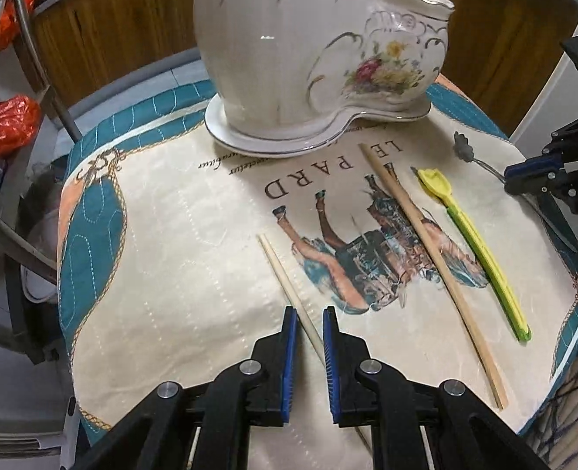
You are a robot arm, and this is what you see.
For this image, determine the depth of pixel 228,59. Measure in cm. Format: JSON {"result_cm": 10.6}
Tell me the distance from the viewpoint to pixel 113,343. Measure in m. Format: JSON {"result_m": 0.114}
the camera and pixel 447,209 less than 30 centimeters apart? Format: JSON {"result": true}
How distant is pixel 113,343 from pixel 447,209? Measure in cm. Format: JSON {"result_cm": 22.3}
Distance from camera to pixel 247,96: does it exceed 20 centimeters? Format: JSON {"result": false}
